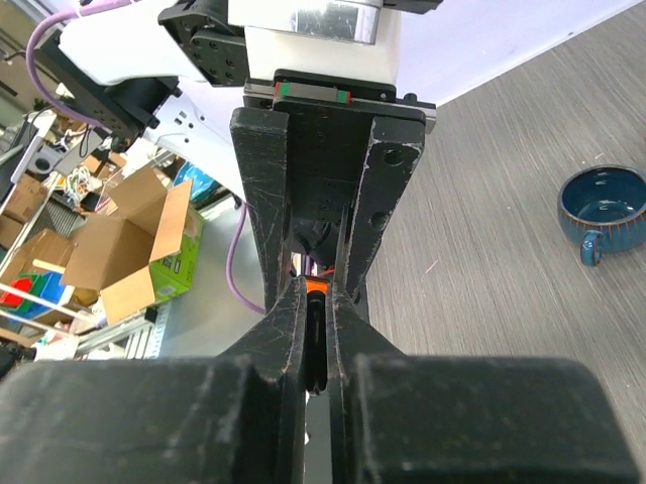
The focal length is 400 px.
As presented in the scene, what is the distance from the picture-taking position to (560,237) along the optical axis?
1.493 ft

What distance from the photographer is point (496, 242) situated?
0.498 metres

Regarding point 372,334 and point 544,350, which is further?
point 544,350

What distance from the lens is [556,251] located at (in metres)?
0.449

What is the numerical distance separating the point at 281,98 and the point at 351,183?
59 millimetres

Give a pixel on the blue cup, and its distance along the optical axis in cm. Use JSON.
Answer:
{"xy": [605, 202], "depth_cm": 43.4}

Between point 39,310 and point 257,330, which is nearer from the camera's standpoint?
point 257,330

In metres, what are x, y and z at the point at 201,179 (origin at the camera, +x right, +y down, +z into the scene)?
(-0.317, -0.159, 1.017)

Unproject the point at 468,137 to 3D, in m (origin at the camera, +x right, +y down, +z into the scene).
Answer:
(0.227, -0.164, 0.619)

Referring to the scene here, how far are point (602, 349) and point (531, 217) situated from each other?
17.5cm

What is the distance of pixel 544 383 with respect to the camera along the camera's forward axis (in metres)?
0.032

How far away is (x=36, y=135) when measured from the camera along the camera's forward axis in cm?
60.4

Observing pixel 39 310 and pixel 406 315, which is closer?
pixel 406 315

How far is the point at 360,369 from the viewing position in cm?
4.0

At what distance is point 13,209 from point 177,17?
13.063ft

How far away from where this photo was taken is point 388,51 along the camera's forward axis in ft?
0.479

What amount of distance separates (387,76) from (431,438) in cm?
14.9

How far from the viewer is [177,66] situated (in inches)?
12.10
